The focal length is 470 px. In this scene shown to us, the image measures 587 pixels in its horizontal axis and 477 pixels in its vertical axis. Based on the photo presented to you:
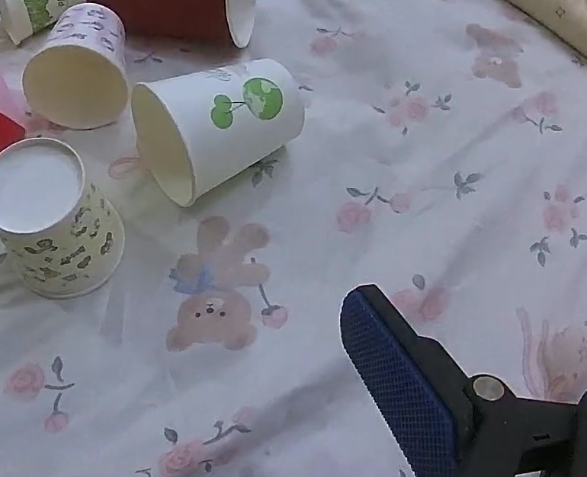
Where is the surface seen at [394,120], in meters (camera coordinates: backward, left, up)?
(-0.302, -0.070, 0.075)

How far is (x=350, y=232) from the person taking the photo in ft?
0.873

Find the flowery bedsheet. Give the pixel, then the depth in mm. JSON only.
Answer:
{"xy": [434, 184], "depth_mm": 279}

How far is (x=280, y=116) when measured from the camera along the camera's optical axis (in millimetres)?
252

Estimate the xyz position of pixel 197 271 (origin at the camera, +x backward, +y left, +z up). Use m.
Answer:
(-0.247, 0.050, -0.018)

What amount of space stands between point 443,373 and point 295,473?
137 millimetres

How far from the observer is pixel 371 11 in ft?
1.135

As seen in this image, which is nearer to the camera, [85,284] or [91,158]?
[85,284]

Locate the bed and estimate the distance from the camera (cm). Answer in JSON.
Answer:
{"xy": [434, 260], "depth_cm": 25.2}

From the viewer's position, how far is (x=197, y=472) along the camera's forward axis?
0.185 m

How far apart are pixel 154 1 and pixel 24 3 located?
11.7cm

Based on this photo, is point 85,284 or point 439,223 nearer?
point 85,284

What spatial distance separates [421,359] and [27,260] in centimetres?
19.0

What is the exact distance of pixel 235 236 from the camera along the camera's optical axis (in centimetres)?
26.0

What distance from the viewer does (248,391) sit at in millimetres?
212

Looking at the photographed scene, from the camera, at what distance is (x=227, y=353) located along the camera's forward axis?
8.88 inches

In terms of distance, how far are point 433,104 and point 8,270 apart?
0.962ft

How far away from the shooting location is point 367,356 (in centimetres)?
10.8
